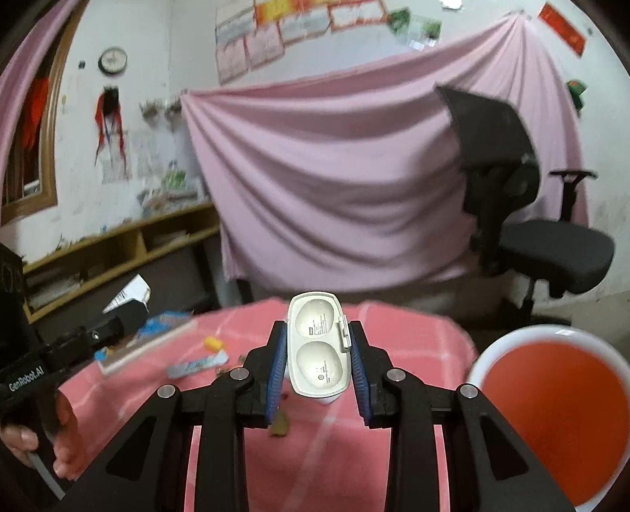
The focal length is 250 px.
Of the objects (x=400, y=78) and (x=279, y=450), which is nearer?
(x=279, y=450)

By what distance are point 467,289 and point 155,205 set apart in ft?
4.872

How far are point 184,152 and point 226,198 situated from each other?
20.14 inches

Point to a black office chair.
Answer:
[552, 247]

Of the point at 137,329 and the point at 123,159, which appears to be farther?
the point at 123,159

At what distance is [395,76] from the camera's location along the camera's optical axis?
748mm

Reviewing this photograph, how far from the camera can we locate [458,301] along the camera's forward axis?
0.986 metres

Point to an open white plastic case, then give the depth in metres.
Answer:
(318, 345), 0.108 metres

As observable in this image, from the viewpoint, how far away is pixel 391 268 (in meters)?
0.973

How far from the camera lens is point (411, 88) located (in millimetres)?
746

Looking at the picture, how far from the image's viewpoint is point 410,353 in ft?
0.789

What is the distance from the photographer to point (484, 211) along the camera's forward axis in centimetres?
47.3

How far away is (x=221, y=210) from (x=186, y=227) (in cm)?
21.4

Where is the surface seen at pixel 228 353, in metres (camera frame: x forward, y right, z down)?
(0.285, -0.111, 0.124)

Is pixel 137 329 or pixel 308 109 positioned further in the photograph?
pixel 308 109

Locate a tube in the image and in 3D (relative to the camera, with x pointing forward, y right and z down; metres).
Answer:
[196, 365], at (0.251, -0.143, 0.131)

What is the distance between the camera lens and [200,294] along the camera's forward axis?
1396 millimetres

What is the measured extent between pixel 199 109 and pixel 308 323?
1.320 metres

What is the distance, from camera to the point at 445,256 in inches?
35.05

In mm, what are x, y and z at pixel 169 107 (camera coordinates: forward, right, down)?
(1074, -859, -893)
